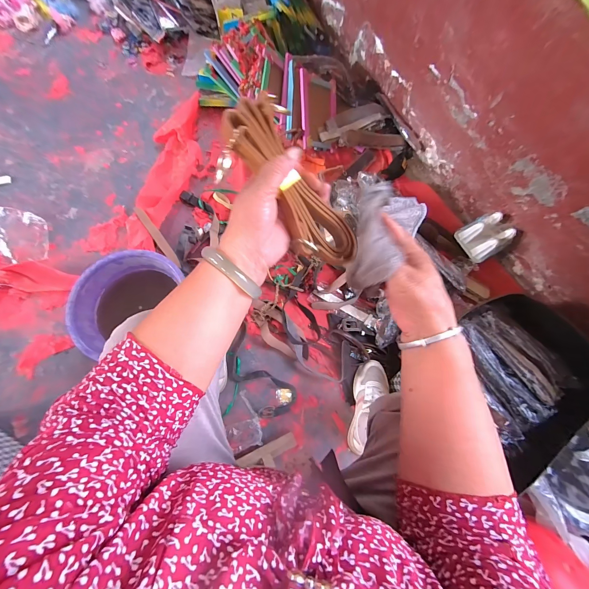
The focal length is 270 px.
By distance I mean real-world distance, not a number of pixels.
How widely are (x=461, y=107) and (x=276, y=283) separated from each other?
0.760 meters

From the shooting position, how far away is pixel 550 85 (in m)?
0.631

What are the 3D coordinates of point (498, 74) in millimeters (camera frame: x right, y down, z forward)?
(523, -564, 706)

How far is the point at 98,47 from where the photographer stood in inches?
42.26

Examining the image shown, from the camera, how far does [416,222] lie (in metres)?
0.352

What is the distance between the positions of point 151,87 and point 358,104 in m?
0.772

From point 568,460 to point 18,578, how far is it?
1041 mm

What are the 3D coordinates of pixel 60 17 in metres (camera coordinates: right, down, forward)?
(-0.911, -1.078, 1.069)

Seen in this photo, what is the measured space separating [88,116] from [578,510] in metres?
1.808

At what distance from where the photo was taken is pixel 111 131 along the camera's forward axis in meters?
0.966

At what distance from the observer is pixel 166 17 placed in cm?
104.0

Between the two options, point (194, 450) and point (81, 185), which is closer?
point (194, 450)

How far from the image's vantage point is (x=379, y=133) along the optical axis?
104.8 cm

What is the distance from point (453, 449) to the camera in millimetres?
259

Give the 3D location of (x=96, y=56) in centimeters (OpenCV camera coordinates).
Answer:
(-76.2, -91.7, 105.9)

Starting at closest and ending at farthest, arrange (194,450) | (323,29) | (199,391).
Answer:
(199,391), (194,450), (323,29)

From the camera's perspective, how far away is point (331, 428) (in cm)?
76.0

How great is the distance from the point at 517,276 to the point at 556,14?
65.8 centimetres

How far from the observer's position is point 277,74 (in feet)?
2.877

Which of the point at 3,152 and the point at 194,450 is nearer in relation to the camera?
the point at 194,450

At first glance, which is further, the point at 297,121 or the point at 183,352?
the point at 297,121

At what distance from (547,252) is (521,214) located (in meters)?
0.133

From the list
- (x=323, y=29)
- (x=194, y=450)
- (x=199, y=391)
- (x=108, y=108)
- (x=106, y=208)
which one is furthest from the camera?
(x=323, y=29)
